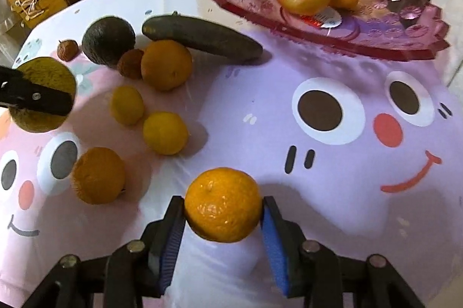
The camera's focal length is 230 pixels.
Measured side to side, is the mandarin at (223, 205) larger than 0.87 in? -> Yep.
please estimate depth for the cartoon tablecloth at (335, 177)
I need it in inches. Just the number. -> 6.2
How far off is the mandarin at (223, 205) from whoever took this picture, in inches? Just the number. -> 4.0
